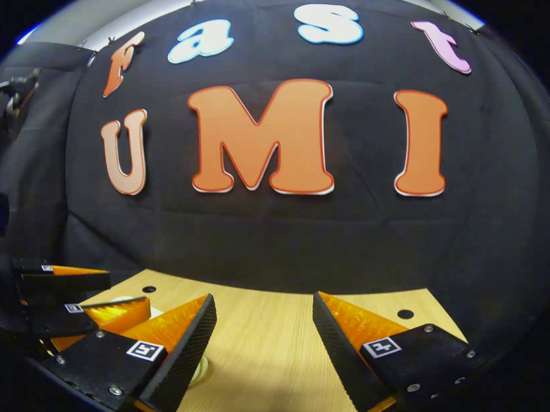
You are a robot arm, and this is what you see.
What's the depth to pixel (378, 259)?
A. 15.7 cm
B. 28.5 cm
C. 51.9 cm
C.
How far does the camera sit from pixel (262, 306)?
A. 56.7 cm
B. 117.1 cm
A.
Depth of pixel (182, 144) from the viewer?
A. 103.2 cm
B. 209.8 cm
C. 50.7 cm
C.
